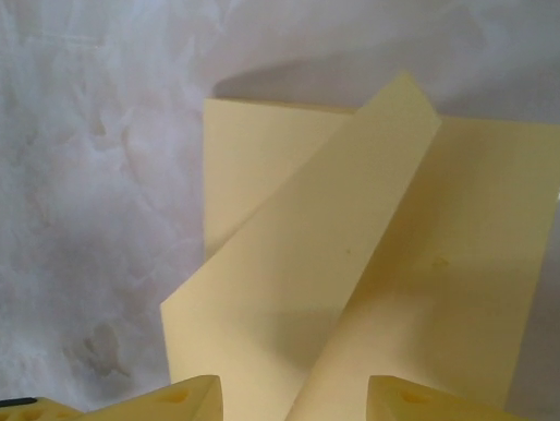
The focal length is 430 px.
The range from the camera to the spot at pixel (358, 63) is 9.6 cm.
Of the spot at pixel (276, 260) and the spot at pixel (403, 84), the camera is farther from the spot at pixel (276, 260).
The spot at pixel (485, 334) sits 8.4 cm from the camera.
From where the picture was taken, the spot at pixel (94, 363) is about 21.7 cm away.
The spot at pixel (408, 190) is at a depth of 9.1 cm.
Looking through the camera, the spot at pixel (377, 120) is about 9.3 cm away.
